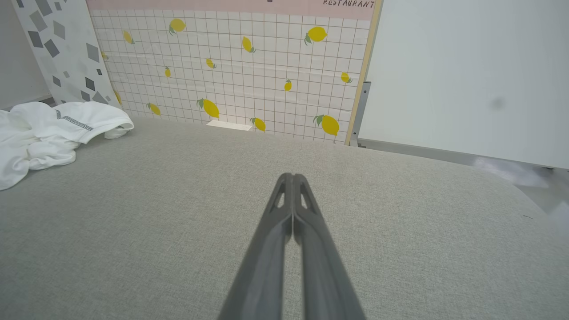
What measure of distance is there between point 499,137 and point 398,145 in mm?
445

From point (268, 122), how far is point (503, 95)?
1.034 meters

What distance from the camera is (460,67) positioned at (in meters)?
0.891

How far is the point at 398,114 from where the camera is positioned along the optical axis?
104.8 centimetres

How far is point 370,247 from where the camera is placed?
0.880 feet

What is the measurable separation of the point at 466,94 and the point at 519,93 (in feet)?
0.696

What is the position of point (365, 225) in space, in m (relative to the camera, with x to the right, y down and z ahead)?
(0.109, 0.088, 0.296)

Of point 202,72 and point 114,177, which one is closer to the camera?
point 114,177

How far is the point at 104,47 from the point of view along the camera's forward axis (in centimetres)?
101.4

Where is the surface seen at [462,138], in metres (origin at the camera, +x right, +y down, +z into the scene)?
(0.858, -0.110, 1.042)

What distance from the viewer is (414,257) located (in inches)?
10.27

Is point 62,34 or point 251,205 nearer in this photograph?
point 251,205

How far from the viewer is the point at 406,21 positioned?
84.7 centimetres

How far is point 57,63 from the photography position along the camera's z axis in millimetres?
1122

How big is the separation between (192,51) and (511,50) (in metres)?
1.305

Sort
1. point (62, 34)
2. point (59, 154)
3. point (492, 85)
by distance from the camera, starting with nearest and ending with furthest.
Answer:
point (59, 154) → point (492, 85) → point (62, 34)

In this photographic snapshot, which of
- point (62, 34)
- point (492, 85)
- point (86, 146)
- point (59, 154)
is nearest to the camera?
point (59, 154)

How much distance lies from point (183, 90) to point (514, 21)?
1391 mm

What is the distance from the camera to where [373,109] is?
106.1cm

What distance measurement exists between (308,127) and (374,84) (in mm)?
359

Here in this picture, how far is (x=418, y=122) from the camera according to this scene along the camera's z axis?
1.050m

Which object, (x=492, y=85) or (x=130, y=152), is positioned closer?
(x=130, y=152)

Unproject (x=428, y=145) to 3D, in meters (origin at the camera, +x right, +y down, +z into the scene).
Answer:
(0.724, -0.078, 1.096)
